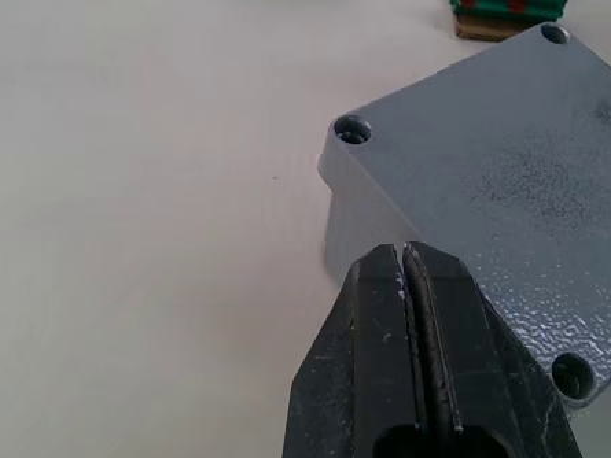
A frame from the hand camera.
Prompt: What's the length of the vector from the surface at 430,421 to the surface at 574,320?
Response: 4.9 centimeters.

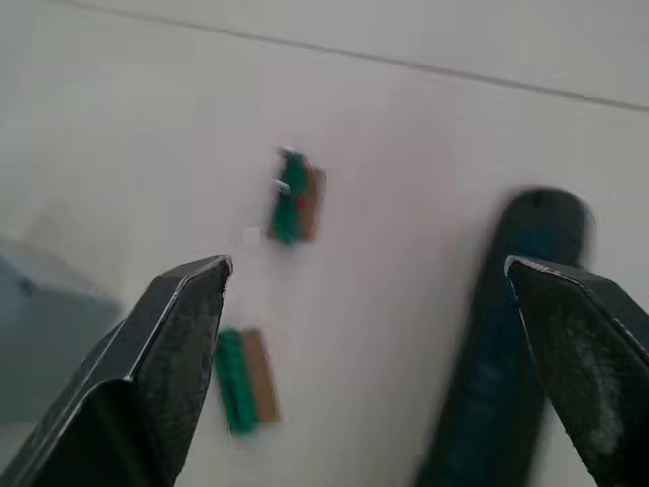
Prompt: What's the length of the vector from the surface at 228,408 to the surface at 116,337?
Response: 13.5 centimeters.

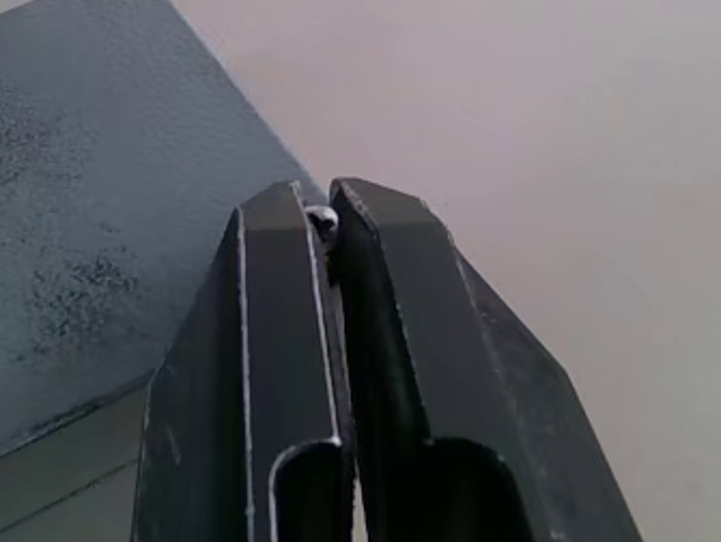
Prompt: What's the length of the vector from the surface at 61,259 to the surface at 87,170?
Response: 1.5 centimeters.

